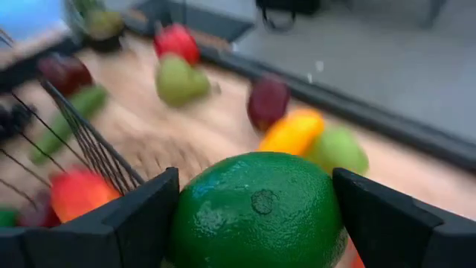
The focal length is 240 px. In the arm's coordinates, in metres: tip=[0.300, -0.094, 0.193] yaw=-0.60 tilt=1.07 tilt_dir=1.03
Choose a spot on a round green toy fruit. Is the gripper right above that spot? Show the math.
Round green toy fruit: pixel (256, 211)
Going straight down, the gripper lands at: (260, 176)
Gap right in the image: about -0.002 m
Gap up in the image: about -0.024 m
Image right, in the arm's axes = (cos(yaw), sin(yaw)) = (cos(-0.60), sin(-0.60)) = (0.825, -0.565)
Image up, in the arm's axes = (-sin(yaw), cos(yaw)) = (0.565, 0.825)
Move = gap right * image right + gap up * image up = -0.002 * (0.825, -0.565) + (-0.024) * (0.565, 0.825) = (-0.015, -0.019) m
Target = tip + move = (0.300, -0.094) + (-0.015, -0.019) = (0.285, -0.113) m
Distance to move = sqrt((-0.015)^2 + (-0.019)^2) = 0.024 m
Lined up (within 0.02 m)? 0.024 >= 0.02, so no
